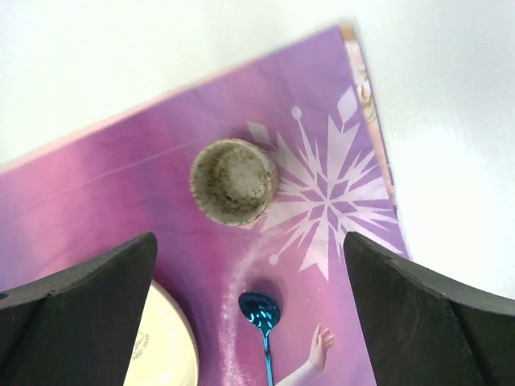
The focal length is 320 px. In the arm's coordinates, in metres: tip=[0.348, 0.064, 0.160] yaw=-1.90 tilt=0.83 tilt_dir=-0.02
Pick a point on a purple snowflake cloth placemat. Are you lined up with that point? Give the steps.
Purple snowflake cloth placemat: at (121, 209)
Going straight down, the gripper lands at: (300, 204)
Offset right in the picture ≈ -0.196 m
Offset up in the picture ≈ -0.015 m
Picture right, in the arm's axes = (cos(yaw), sin(yaw)) = (cos(-1.90), sin(-1.90)) = (-0.323, -0.946)
Picture up, in the arm's axes = (-sin(yaw), cos(yaw)) = (0.946, -0.323)
Move = offset right · picture right + offset up · picture up = -0.196 · (-0.323, -0.946) + (-0.015) · (0.946, -0.323) = (0.049, 0.190) m
New position = tip + move = (0.348, 0.064) + (0.049, 0.190) = (0.397, 0.254) m
Length of the move = √(0.049² + 0.190²) = 0.196 m
Lined up (within 0.02 m)? 0.196 ≥ 0.02, so no
